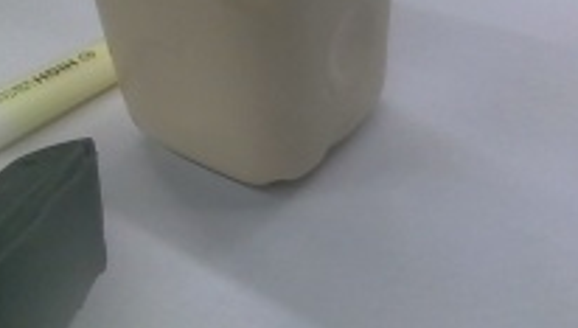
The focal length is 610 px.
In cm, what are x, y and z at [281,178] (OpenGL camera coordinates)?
(-0.2, -0.4, -20.3)

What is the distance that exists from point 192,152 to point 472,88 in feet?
0.393

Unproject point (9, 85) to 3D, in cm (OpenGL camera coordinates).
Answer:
(-11.1, 3.2, -24.3)

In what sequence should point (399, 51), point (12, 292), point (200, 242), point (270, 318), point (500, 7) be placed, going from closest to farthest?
point (12, 292) < point (270, 318) < point (200, 242) < point (399, 51) < point (500, 7)

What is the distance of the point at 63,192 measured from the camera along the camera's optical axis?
3.12 inches

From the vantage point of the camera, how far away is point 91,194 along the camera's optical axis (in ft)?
0.284

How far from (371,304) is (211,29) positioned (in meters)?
0.090

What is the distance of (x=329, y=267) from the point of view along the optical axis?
0.187 m

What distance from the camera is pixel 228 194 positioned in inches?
8.36

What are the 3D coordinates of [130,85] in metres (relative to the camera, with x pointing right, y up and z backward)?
(-0.054, 0.027, -0.208)

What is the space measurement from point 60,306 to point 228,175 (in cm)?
13.4

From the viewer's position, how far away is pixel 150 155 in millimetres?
230

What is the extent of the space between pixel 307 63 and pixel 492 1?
172 mm

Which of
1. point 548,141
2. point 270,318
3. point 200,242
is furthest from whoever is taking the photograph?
point 548,141

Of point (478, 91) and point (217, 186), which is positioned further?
point (478, 91)

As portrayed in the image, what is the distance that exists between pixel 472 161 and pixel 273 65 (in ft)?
0.288

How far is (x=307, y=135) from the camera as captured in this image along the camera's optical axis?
0.196 meters

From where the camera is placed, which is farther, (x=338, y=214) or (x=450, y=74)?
(x=450, y=74)

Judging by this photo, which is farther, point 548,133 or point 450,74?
point 450,74

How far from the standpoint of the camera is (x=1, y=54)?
0.964 feet

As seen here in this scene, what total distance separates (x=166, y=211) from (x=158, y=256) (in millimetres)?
19

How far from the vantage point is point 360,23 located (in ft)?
0.636

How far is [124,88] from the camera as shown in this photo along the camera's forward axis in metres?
0.212
